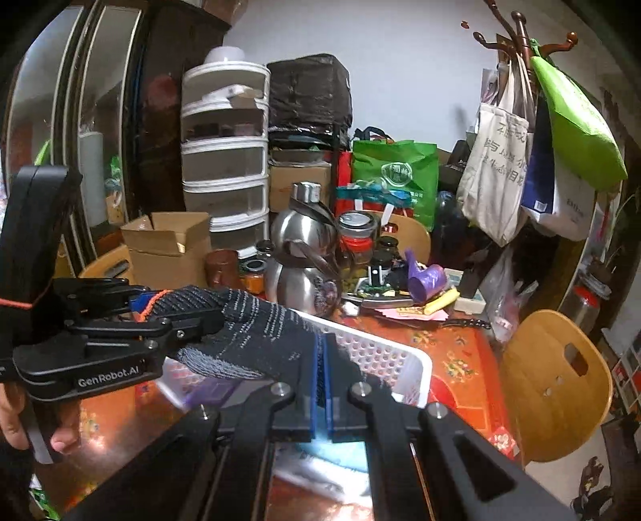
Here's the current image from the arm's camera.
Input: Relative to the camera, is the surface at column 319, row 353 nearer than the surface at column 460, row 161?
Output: Yes
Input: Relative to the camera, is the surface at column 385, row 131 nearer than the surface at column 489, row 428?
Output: No
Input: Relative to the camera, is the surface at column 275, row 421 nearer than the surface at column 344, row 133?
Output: Yes
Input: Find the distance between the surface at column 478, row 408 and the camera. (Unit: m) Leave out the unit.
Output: 0.319
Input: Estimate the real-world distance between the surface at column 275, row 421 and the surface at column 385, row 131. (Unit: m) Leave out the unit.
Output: 1.362
